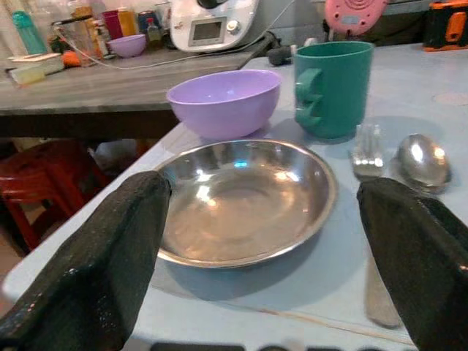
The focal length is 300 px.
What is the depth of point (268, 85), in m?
0.389
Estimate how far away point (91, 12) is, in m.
1.175
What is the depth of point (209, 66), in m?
0.755
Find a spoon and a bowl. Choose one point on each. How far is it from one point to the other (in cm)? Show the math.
Spoon: pixel (423, 164), depth ≈ 24.7 cm
Bowl: pixel (224, 105), depth ≈ 30.0 cm
Gap in the image plane ≈ 17.8 cm
Depth gap = 30.0 − 24.7 = 5.3 cm
Total distance = √(gap in the image plane² + depth gap²) = √(17.8² + 5.3²) = 18.6 cm
